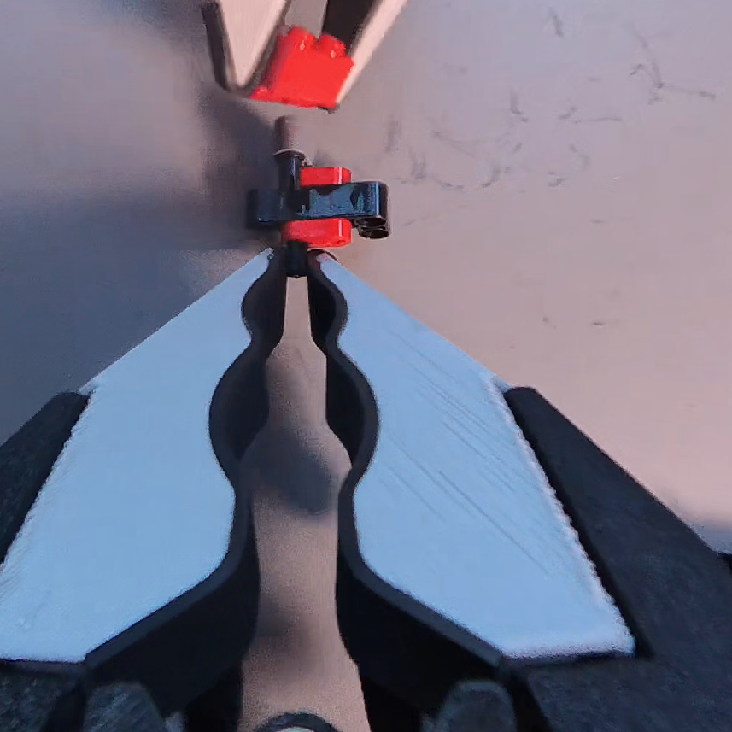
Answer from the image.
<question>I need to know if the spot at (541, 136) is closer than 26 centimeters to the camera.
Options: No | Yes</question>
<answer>Yes</answer>
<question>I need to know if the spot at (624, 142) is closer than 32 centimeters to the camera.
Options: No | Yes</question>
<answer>Yes</answer>
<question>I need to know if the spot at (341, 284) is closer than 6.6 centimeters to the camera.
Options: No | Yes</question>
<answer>No</answer>
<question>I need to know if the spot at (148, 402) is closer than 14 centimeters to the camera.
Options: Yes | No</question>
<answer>Yes</answer>
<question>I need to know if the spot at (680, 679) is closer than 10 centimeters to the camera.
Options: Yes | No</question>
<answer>Yes</answer>
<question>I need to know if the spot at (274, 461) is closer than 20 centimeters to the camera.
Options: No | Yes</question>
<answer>Yes</answer>
